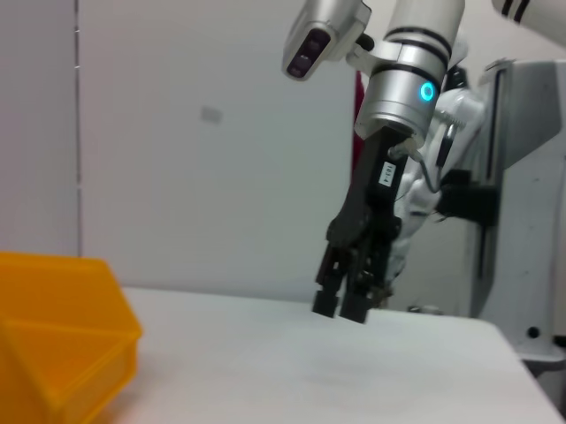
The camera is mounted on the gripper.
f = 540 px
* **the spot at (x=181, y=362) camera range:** 54.8 cm
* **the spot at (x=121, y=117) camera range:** 79.1 cm
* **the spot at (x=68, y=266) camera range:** 45.6 cm
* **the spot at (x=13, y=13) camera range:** 71.5 cm
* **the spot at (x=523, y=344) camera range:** 202.0 cm
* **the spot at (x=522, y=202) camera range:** 192.9 cm
